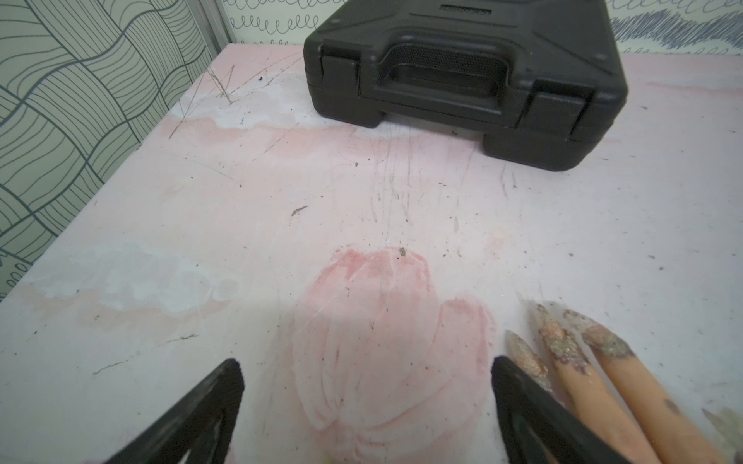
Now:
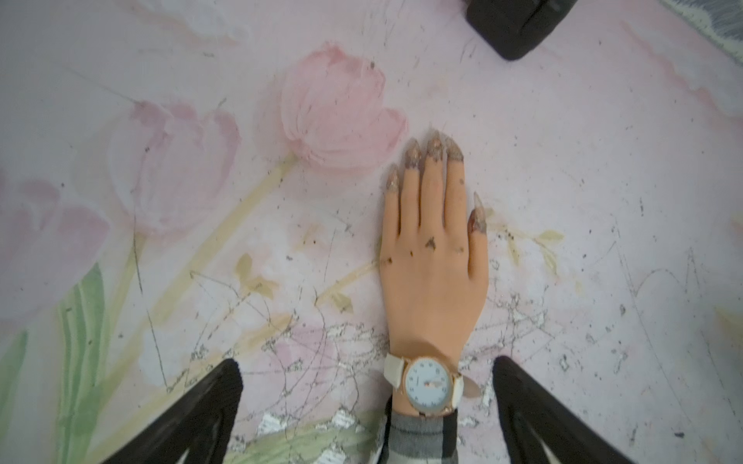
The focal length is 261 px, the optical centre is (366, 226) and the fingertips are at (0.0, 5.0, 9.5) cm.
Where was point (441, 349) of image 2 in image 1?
out of view
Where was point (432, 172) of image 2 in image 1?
[595, 400]
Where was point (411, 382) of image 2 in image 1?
out of view
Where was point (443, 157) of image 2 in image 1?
[588, 358]
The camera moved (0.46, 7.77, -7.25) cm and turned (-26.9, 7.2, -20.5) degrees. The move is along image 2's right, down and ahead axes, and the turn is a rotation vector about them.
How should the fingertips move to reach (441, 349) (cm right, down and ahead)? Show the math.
Match in image 1: out of view, so can't triangulate
Depth ~ 19.1 cm
Right of the camera ~ 5.5 cm
Down from the camera ~ 8.5 cm
From the fingertips = (right, down, depth) - fingertips = (5.5, 8.5, 19.1) - (0.0, 5.0, 9.5) = (5.5, 3.5, 9.6) cm
Would closing now pinch that exact spot? no
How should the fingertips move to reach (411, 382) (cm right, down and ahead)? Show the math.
Match in image 1: out of view, so can't triangulate
Depth ~ 17.2 cm
Right of the camera ~ 3.0 cm
Down from the camera ~ 9.6 cm
From the fingertips = (right, down, depth) - fingertips = (3.0, 9.6, 17.2) - (0.0, 5.0, 9.5) = (3.0, 4.6, 7.7) cm
Would closing now pinch that exact spot? no
